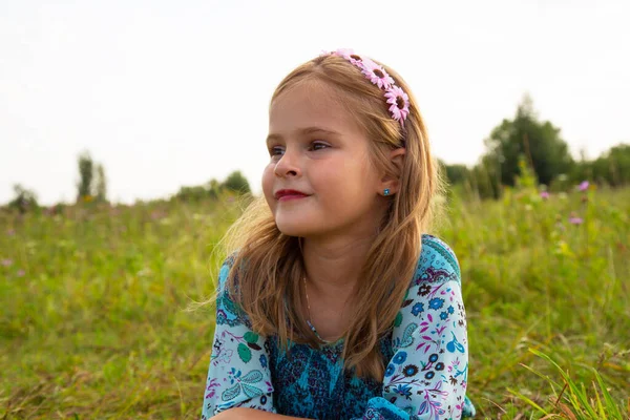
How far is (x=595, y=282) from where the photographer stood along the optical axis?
3.54 metres

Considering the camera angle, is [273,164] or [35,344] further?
[35,344]

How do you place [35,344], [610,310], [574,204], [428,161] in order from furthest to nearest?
[574,204] → [35,344] → [610,310] → [428,161]

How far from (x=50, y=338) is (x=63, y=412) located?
62.6 inches

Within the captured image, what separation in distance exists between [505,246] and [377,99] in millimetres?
3080

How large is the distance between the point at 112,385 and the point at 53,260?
11.9 feet

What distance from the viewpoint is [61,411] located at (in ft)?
7.95

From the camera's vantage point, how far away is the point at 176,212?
760cm

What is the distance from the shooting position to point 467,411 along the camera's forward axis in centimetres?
210

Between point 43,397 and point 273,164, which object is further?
point 43,397

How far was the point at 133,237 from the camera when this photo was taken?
21.6ft

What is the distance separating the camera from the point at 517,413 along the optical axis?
6.70ft

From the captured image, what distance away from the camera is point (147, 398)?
2.48 m

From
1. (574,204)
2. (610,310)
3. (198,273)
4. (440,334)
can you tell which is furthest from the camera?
(574,204)

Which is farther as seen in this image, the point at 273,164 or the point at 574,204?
the point at 574,204

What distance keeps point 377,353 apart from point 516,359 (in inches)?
43.0

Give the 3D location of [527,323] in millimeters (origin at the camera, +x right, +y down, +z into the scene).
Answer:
(1172, 628, 3207)

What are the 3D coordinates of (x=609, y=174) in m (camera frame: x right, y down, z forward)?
(8.93, -1.07, 17.64)

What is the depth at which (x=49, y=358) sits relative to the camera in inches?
135

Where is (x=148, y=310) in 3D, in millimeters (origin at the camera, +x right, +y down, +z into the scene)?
(-1172, 706, 4098)

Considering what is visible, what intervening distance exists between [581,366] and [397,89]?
1.53 metres

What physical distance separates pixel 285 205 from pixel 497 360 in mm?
1589

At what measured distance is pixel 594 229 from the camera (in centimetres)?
439
